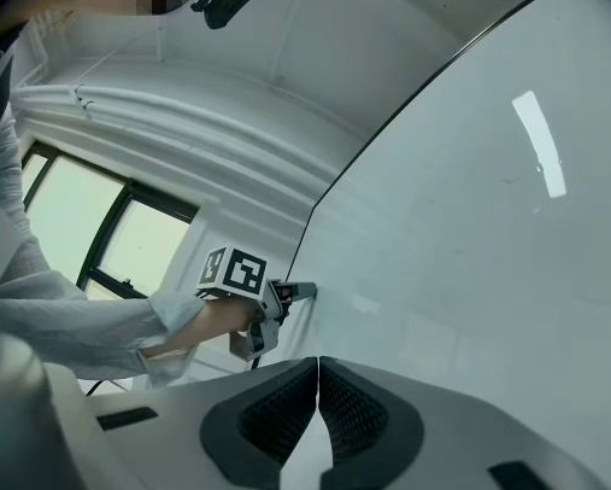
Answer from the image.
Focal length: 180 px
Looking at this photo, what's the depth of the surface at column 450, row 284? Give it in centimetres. 10.7
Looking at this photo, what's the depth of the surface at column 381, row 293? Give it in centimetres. 17.5
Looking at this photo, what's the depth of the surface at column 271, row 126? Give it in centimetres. 158.0
